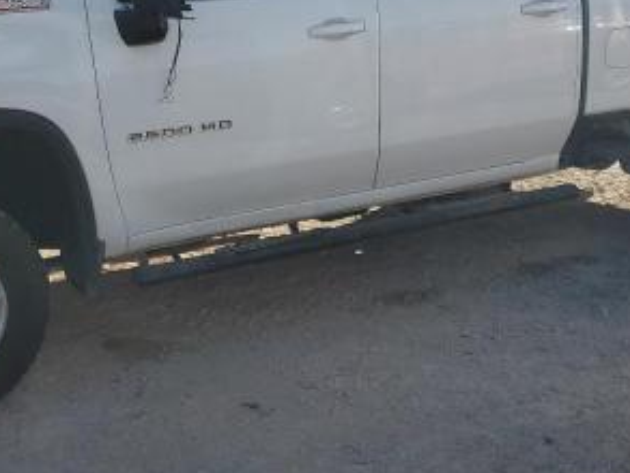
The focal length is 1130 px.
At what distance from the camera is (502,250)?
6182 millimetres

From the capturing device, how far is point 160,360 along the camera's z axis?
15.2 feet

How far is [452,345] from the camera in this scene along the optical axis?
4.80m

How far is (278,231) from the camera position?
253 inches

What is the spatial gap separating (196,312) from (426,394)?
1.33 meters

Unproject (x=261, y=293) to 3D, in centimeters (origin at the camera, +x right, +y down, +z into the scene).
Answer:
(-26, 27, 542)

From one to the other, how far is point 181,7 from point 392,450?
1716 mm

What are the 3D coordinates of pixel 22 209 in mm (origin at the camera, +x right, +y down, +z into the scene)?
(-1163, -107, 4401)

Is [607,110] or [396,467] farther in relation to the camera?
[607,110]

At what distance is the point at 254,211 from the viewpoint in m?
4.62

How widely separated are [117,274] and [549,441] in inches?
96.0

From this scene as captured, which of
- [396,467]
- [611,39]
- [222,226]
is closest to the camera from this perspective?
[396,467]

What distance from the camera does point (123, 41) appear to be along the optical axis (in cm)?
404

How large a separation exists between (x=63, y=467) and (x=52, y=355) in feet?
3.33

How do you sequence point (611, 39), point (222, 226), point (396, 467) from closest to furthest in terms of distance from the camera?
point (396, 467), point (222, 226), point (611, 39)

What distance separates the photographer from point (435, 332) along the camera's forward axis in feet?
16.2

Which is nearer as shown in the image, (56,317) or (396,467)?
(396,467)

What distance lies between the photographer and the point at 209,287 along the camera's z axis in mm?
5519

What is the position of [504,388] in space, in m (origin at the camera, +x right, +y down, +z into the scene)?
(0.71, 0.57, 4.36)

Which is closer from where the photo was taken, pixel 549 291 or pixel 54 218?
pixel 54 218

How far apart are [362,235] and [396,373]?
0.71m

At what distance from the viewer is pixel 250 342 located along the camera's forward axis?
482cm

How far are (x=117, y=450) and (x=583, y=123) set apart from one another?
2.90 metres
